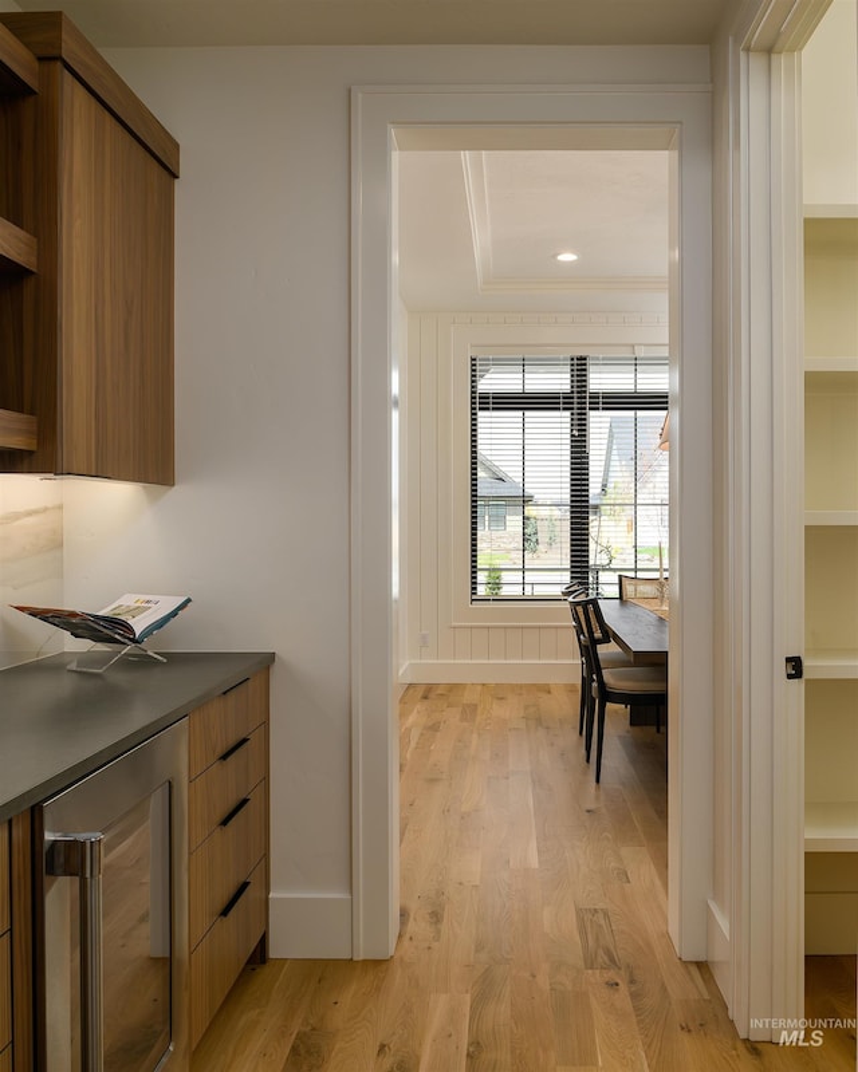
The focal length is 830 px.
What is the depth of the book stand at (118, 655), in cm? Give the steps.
Endpoints: (67, 669), (157, 653)
Actual span: about 24.4 cm
Span in the image = sqrt((157 - 67)^2 + (669 - 653)^2) = 91 px
Distance from the camera = focal length * actual span / span in the image = 830 * 24.4 / 91 = 222.5 cm
